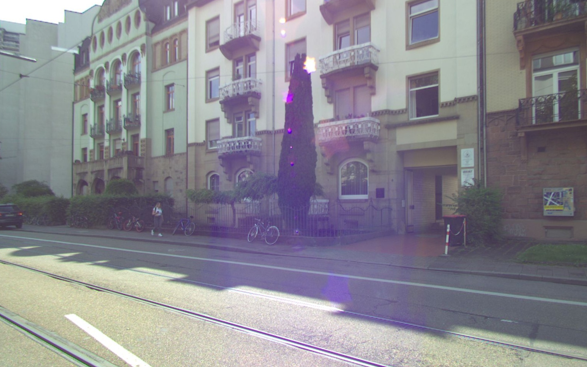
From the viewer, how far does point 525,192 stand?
1485 cm

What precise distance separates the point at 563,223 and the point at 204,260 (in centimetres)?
1293

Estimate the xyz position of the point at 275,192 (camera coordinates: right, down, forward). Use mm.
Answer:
(-760, 361, 16087)

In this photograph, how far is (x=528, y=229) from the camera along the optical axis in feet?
48.2

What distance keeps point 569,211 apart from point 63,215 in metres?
31.5

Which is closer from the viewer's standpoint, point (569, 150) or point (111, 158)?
point (569, 150)

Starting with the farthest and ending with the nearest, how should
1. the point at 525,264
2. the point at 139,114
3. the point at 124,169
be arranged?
the point at 139,114
the point at 124,169
the point at 525,264

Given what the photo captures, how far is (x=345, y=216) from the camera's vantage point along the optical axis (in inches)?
753

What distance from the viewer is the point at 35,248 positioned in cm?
1378

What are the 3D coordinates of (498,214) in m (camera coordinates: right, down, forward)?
(7.51, 1.09, 13.93)

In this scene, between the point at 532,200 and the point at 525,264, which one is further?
the point at 532,200

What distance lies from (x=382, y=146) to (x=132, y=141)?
23.3 m

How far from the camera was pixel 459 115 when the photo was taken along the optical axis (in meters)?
16.3

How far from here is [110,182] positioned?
31196 mm

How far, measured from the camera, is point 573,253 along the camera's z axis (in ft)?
32.5

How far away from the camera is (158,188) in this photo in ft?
99.3

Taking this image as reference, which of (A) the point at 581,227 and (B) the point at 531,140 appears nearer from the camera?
(A) the point at 581,227

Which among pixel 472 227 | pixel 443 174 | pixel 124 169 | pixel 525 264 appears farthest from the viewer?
pixel 124 169

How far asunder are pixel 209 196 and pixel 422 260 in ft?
39.2

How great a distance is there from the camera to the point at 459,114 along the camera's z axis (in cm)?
1626

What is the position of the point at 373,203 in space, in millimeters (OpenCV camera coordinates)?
(3873, 950, 18344)

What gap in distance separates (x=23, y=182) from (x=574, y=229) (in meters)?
57.5

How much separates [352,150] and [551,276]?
39.1ft
